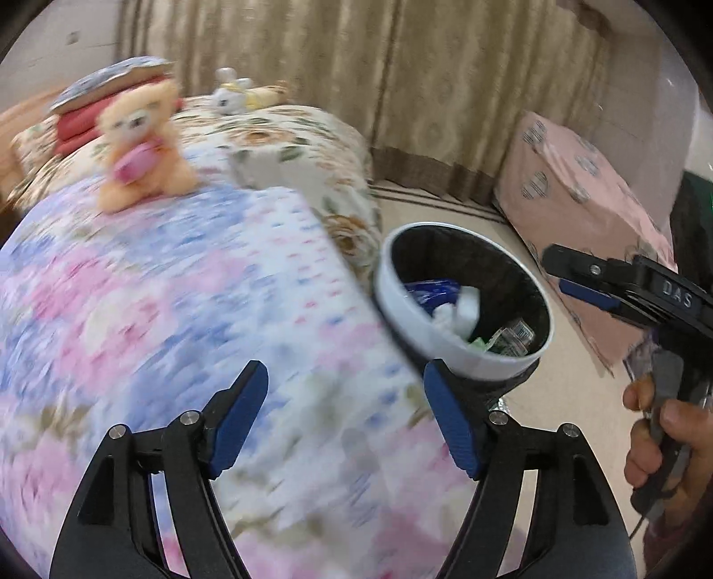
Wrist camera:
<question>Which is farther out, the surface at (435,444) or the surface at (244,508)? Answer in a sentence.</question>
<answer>The surface at (435,444) is further.</answer>
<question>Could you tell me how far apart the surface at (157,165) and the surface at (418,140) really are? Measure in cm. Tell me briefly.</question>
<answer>Looks like 163.8 cm.</answer>
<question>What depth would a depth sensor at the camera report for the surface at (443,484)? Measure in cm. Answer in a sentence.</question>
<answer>It's roughly 14.0 cm from the lens.</answer>
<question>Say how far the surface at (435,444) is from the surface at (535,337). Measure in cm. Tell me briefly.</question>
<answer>roughly 16.8 cm</answer>
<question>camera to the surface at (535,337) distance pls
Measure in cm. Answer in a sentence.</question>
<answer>It's roughly 23.6 cm from the lens.</answer>
